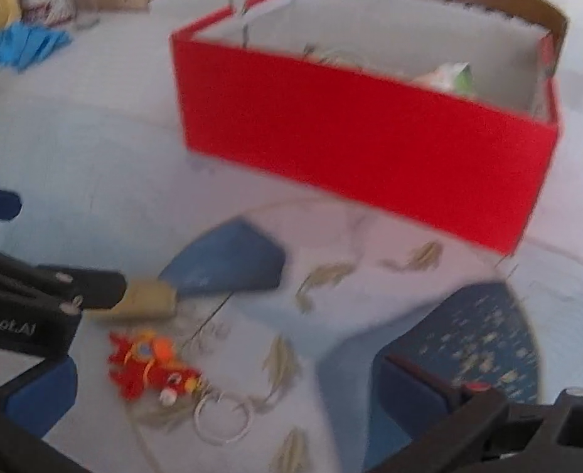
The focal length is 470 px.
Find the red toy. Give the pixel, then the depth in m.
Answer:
(152,366), 0.226 m

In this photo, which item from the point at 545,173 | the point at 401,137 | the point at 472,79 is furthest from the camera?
the point at 472,79

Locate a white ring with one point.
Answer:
[223, 420]

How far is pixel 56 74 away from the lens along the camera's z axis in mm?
553

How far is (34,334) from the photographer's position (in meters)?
0.15

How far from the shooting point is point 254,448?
0.699 feet

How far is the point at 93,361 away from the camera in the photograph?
243 mm

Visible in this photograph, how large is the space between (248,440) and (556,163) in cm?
38.5

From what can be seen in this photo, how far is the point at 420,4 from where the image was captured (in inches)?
16.41

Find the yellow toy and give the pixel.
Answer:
(149,299)

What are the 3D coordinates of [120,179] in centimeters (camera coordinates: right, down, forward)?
(-14.1, -4.9, 37.0)

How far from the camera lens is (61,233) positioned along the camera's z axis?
32.2 cm

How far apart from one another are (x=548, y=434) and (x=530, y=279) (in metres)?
0.26

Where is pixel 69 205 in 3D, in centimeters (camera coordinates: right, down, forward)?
(-17.7, -2.6, 34.5)

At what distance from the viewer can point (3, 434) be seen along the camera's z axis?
0.200ft

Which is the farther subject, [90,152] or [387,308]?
[90,152]

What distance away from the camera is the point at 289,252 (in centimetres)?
31.3

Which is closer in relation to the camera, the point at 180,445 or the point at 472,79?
the point at 180,445

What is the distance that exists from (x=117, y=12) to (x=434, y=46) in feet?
2.02

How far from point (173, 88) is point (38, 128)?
0.517 feet
